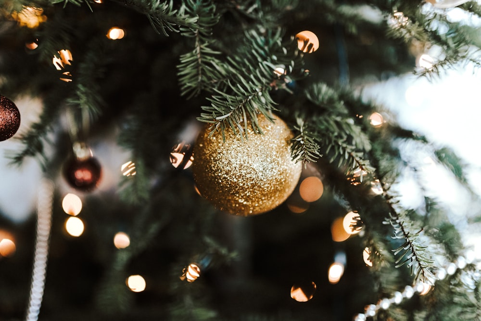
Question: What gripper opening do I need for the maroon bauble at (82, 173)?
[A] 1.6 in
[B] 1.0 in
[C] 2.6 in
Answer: [A] 1.6 in

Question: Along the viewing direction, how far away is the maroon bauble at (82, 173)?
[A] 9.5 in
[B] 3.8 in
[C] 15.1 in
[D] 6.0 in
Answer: [C] 15.1 in

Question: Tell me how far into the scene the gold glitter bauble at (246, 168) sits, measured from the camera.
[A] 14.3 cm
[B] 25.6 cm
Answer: [B] 25.6 cm

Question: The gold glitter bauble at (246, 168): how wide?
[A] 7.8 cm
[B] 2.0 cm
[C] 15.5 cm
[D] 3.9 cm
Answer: [A] 7.8 cm

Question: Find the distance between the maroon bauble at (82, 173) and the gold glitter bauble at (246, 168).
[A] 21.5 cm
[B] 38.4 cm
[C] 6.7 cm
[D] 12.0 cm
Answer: [A] 21.5 cm

